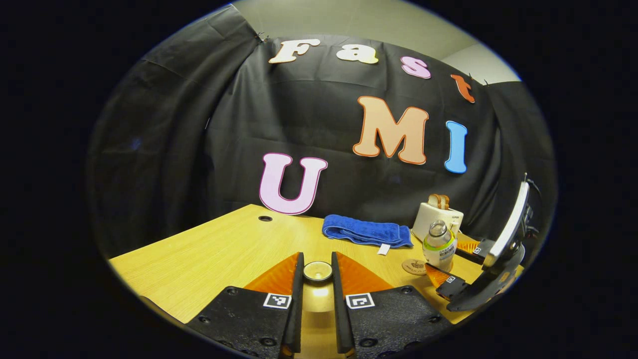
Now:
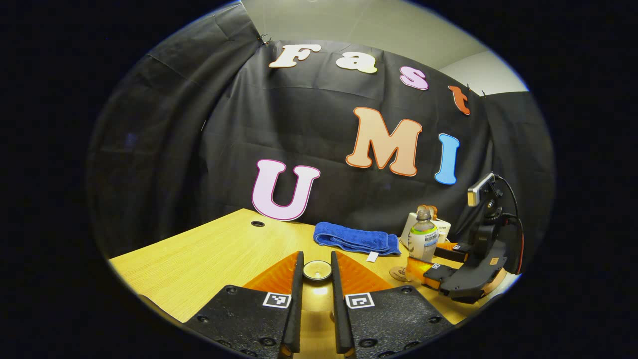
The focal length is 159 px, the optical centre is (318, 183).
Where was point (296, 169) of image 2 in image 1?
[302, 162]
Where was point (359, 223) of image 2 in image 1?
[370, 214]
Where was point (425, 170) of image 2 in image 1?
[435, 158]
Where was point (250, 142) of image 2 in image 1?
[255, 137]
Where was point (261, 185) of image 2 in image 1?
[268, 179]
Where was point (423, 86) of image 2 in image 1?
[426, 74]
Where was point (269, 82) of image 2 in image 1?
[270, 77]
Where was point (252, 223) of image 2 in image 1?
[259, 218]
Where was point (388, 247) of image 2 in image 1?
[399, 239]
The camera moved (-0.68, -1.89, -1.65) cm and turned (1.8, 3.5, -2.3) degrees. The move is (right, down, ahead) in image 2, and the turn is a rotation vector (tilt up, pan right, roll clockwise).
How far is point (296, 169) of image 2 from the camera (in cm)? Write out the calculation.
Match in image 1: (302, 162)
Lens distortion: small
Corrected for the turn = (302, 162) rotated by (-1.8, -3.5, 2.3) degrees = (293, 166)
Disparity in x = 293 − 296 = -3 px, too small to triangulate
Depth ≈ 74.5 cm
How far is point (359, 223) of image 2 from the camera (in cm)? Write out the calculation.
Match in image 1: (370, 214)
Lens distortion: too large to triangulate
Depth ≈ 70.7 cm
